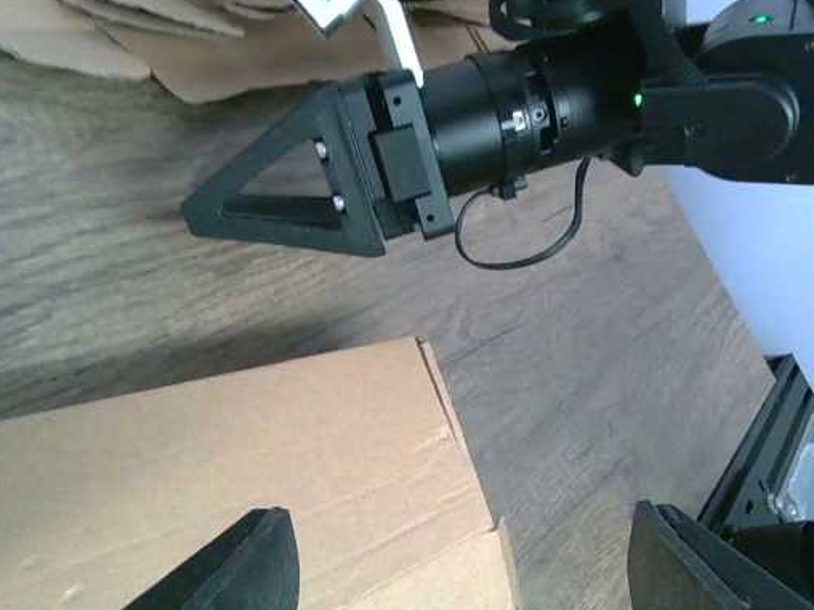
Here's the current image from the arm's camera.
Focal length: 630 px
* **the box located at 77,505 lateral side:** Left.
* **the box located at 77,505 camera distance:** 7 inches.
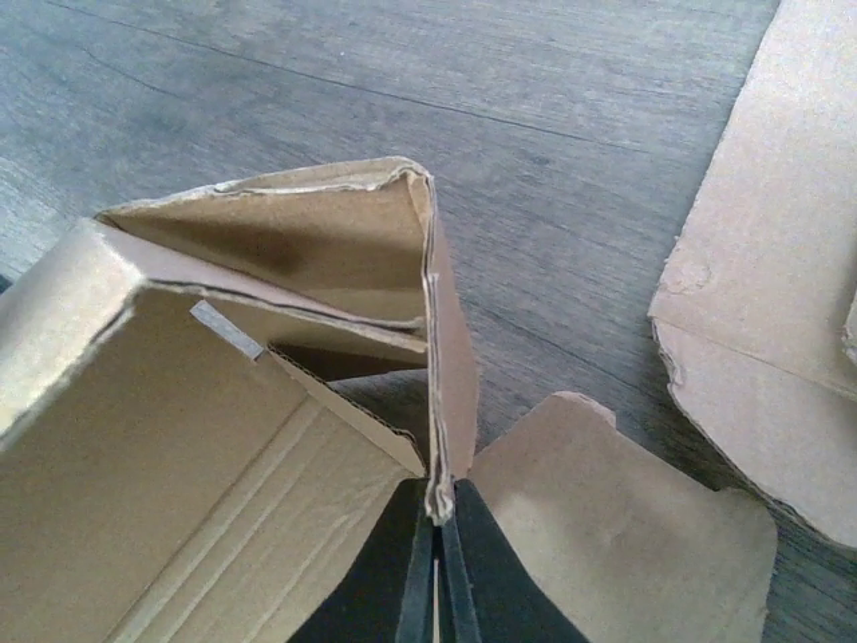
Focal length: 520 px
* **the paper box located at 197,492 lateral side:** Left.
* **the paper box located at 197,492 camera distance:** 5 inches.
